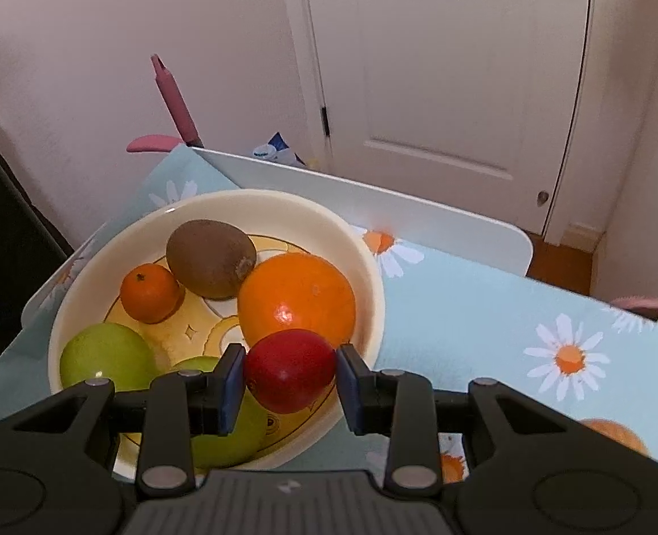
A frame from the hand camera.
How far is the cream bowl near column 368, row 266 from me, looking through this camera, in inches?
9.2in
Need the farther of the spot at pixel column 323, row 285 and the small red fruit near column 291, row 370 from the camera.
the spot at pixel column 323, row 285
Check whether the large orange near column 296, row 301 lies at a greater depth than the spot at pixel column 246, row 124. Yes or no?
no
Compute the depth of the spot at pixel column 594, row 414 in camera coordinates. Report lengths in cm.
19.2cm
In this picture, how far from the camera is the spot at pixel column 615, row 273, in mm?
908mm
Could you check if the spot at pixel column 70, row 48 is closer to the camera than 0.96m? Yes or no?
yes
